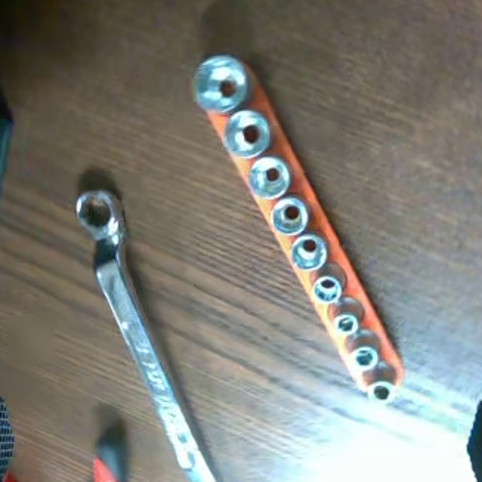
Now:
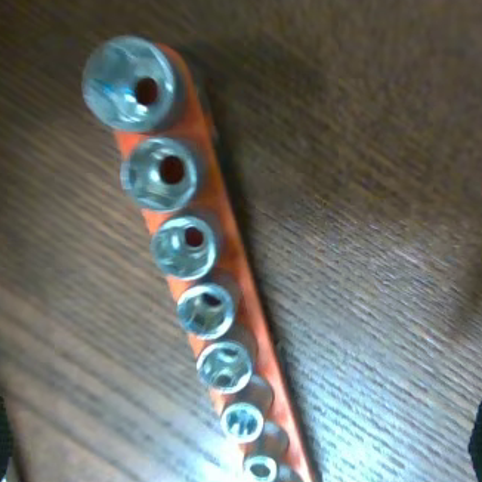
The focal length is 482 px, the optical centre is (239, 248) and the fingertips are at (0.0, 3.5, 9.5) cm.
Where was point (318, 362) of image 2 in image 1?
[375, 254]
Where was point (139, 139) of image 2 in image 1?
[229, 116]
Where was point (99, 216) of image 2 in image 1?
[207, 182]
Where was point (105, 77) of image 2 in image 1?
[204, 84]
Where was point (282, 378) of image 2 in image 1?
[351, 268]
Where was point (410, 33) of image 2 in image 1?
[387, 14]
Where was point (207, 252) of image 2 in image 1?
[283, 177]
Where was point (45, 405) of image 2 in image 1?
[189, 328]
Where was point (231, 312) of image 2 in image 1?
[306, 218]
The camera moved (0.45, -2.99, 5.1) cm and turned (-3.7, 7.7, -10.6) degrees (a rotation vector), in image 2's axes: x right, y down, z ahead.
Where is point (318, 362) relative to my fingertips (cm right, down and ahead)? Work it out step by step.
In image 1: (375, 254)
Lens distortion: small
Corrected for the turn = (375, 254) rotated by (3.7, -7.7, 10.6) degrees = (307, 242)
Parallax in y = 242 − 362 = -120 px
Pixels from centre = 242 − 248 = -6 px
Depth = (focal length × move down − pixels from centre × move ahead) / parallax = (482 × (-2.99) − (-6) × 5.1) / (-120) = (-1441.18 − (-30.6)) / (-120) = -1410.58 / (-120) = 11.8 cm
Right of the camera = (x − centre x) × depth / focal length = (318 − 239) × 11.8 / 482 = 1.9 cm
Down from the camera = (y − centre y) × depth / focal length = (362 − 248) × 11.8 / 482 = 2.8 cm
From the fingertips = (right, down, depth) − fingertips = (1.9, 2.8, 11.8) − (0.0, 3.5, 9.5) = (1.9, -0.7, 2.3) cm
Between the fingers? no
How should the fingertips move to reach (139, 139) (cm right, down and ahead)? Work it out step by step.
In image 1: (229, 116)
Lens distortion: small
Corrected for the turn = (229, 116) rotated by (3.7, -7.7, 10.6) degrees = (191, 75)
Parallax in y = 75 − 139 = -64 px
Pixels from centre = 75 − 248 = -173 px
Depth = (focal length × move down − pixels from centre × move ahead) / parallax = (482 × (-2.99) − (-173) × 5.1) / (-64) = (-1441.18 − (-882.3)) / (-64) = -558.88 / (-64) = 8.7 cm
Right of the camera = (x − centre x) × depth / focal length = (139 − 239) × 8.7 / 482 = -1.8 cm
Down from the camera = (y − centre y) × depth / focal length = (139 − 248) × 8.7 / 482 = -2.0 cm
From the fingertips = (right, down, depth) − fingertips = (-1.8, -2.0, 8.7) − (0.0, 3.5, 9.5) = (-1.8, -5.5, -0.8) cm
Between the fingers? no
